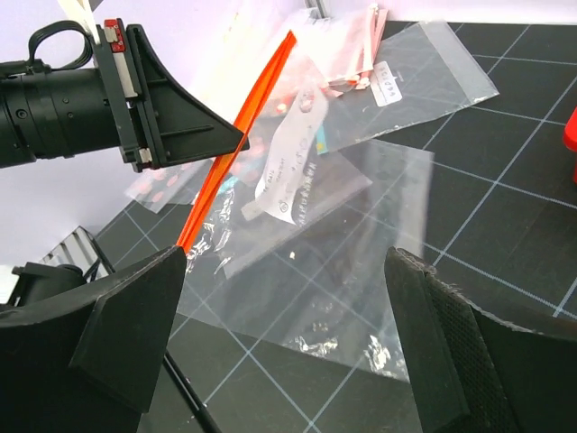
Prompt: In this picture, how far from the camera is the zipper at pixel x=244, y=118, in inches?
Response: 12 in

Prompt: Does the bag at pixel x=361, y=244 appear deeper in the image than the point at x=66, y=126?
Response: yep

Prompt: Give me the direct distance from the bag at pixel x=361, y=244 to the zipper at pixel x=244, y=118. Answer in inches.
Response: 8 in

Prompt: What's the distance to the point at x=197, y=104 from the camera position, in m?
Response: 0.27 m

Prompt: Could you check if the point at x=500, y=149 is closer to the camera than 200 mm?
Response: nope

